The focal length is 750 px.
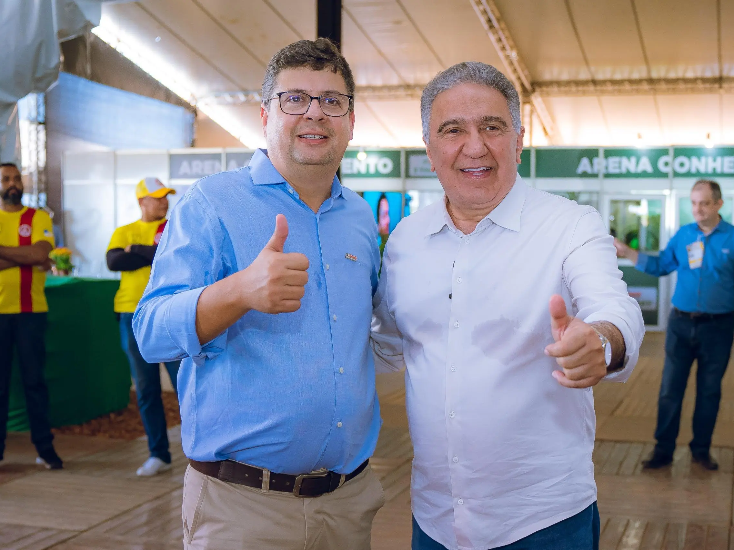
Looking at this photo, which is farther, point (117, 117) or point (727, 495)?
point (117, 117)

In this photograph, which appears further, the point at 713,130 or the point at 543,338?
the point at 713,130

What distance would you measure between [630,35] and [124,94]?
1194 centimetres

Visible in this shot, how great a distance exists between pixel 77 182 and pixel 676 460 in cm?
1558

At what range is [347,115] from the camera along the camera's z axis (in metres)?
1.88

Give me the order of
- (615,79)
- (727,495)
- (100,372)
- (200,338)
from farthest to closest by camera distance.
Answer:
(615,79)
(100,372)
(727,495)
(200,338)

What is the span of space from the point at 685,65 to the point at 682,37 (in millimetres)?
1156

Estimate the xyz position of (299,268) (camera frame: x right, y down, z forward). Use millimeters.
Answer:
(-135, -14, 1511)

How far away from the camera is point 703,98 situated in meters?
15.3

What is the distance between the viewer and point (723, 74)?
48.0 ft

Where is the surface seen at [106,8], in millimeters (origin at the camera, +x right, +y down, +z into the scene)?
(-4990, -5118, 14442)

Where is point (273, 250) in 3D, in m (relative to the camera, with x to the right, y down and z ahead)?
(-0.19, -0.05, 1.54)

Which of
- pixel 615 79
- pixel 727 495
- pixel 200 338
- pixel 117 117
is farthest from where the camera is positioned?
pixel 117 117

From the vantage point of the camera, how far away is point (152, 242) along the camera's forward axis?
4.95 m

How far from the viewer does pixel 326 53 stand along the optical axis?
184 cm

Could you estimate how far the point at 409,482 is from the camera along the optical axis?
464 centimetres

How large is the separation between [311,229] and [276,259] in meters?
0.38

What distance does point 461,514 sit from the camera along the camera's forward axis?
168 centimetres

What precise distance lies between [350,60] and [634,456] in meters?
12.3

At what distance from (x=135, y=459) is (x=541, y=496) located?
415cm

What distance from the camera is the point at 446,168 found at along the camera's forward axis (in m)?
1.80

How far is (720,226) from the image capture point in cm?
515

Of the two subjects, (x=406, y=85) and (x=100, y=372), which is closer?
(x=100, y=372)
